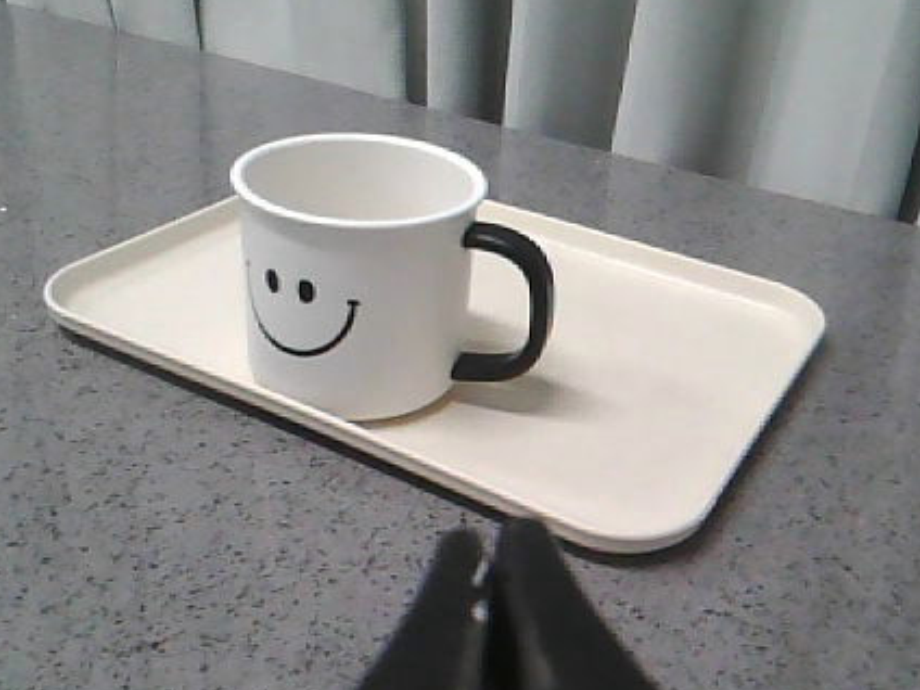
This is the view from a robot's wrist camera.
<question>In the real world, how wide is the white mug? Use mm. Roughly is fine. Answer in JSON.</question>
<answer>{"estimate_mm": 110}</answer>
